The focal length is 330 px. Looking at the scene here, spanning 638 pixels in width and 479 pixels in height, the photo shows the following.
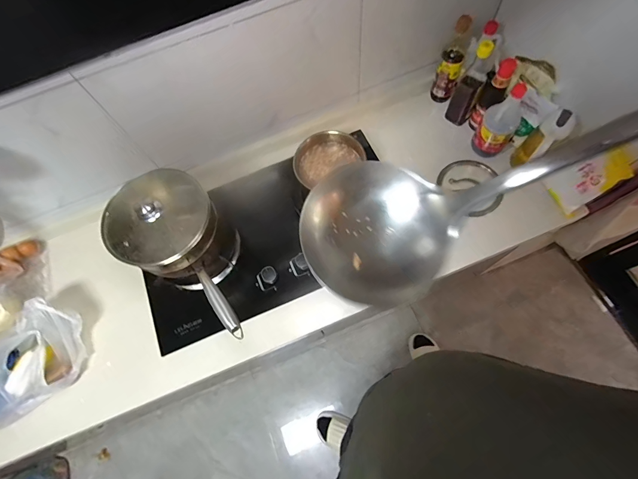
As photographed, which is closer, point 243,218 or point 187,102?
point 187,102

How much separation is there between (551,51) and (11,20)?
141.8 centimetres

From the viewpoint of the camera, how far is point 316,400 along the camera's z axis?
1.64 meters

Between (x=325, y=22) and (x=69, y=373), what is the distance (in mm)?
1067

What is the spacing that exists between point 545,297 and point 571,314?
5.33 inches

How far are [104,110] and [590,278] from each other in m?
2.26

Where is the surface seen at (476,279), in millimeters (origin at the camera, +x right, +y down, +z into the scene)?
(840, 212, 1774)

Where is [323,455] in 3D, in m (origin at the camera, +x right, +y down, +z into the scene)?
(0.020, 0.990, 1.525)

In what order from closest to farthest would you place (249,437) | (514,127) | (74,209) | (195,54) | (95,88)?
(95,88) → (195,54) → (514,127) → (74,209) → (249,437)

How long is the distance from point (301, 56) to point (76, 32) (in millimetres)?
471

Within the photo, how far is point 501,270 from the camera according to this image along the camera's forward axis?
178.4 cm

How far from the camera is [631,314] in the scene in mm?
1663

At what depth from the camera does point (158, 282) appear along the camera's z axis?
0.92 m

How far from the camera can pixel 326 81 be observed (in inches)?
36.29

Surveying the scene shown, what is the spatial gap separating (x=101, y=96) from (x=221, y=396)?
1.38 m

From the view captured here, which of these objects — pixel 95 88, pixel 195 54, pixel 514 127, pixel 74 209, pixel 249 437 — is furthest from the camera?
pixel 249 437

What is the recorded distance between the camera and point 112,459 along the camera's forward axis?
1627mm

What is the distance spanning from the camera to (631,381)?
4.943 feet

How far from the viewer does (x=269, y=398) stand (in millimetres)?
1614

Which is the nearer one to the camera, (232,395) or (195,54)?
(195,54)

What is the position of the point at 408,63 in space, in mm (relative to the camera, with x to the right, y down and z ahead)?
(260, -507, 961)

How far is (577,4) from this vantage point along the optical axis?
35.39 inches
